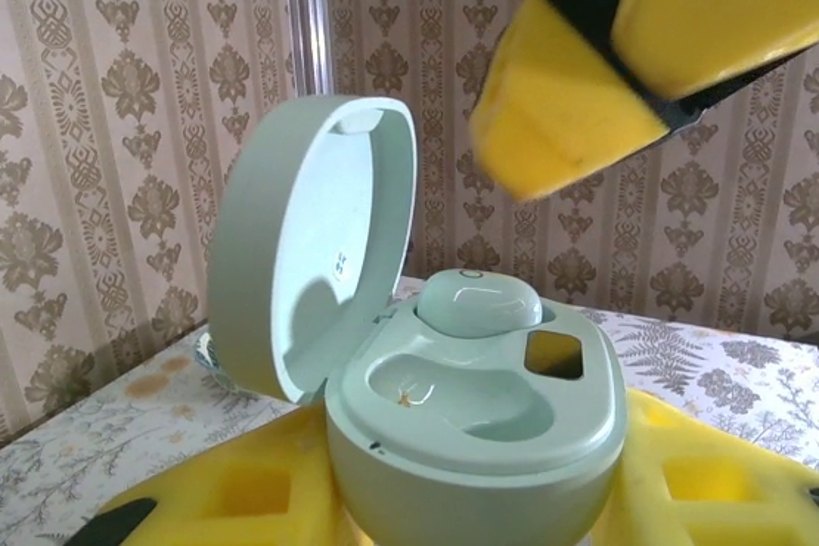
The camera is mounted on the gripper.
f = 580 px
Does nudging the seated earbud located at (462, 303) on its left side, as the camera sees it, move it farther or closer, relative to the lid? farther
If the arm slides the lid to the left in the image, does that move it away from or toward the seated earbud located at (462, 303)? away from
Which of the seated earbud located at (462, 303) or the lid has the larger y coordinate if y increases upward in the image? the lid
